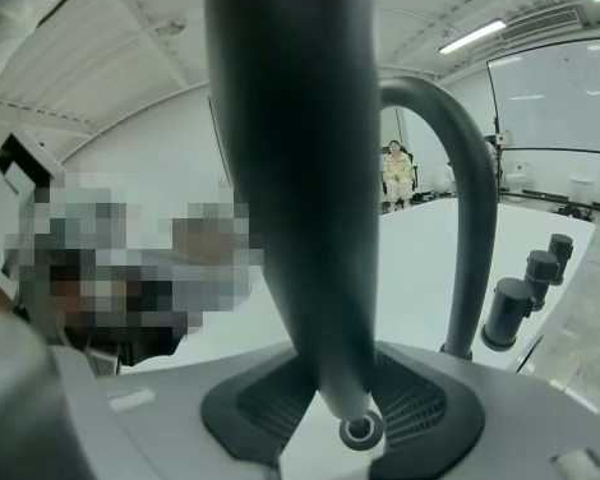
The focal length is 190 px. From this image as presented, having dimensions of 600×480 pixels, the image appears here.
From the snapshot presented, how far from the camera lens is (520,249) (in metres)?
0.424

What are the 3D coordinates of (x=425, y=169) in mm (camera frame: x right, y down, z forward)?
(2483, -1497, 3231)

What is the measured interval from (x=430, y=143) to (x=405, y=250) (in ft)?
12.231

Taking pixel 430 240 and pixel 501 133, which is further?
pixel 501 133

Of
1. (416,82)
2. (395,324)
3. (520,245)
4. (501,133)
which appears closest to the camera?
(416,82)

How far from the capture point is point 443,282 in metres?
0.785

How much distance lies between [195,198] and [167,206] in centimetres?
48.5

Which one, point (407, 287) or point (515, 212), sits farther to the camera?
point (407, 287)

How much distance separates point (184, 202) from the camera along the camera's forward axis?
116.44 inches

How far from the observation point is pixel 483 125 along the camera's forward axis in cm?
229.4

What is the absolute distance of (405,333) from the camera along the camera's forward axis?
0.720m

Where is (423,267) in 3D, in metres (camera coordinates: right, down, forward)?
(0.593, 0.133, 0.799)

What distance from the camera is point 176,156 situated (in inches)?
109.53

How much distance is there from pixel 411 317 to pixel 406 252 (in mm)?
314

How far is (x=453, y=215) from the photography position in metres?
0.786

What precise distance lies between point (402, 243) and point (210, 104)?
3466 mm

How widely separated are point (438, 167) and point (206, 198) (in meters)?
4.449

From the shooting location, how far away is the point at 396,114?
3.083 meters

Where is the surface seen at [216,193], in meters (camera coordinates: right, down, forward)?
(-1.353, -0.740, 3.055)

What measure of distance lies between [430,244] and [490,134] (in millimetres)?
3718

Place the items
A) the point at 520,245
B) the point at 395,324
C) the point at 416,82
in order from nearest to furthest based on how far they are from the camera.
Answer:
the point at 416,82 < the point at 520,245 < the point at 395,324

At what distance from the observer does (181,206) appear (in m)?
2.958
